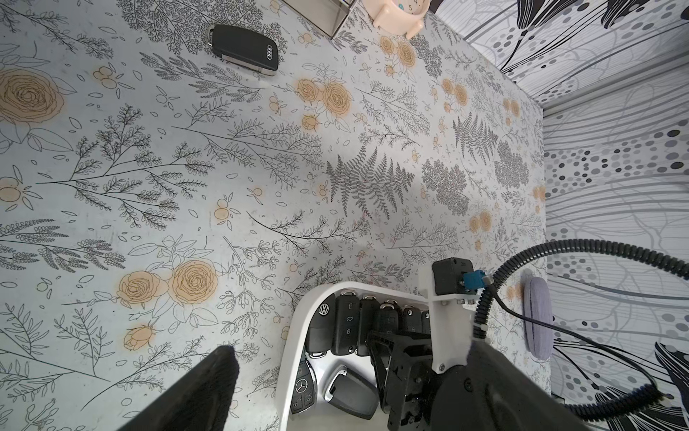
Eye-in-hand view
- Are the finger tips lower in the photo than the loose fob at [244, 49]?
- yes
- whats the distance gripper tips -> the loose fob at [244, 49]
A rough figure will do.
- about 0.29 m
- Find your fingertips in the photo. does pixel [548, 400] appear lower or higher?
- lower
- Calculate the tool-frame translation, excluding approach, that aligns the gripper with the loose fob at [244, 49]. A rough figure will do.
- left: 0.11 m / up: 0.12 m
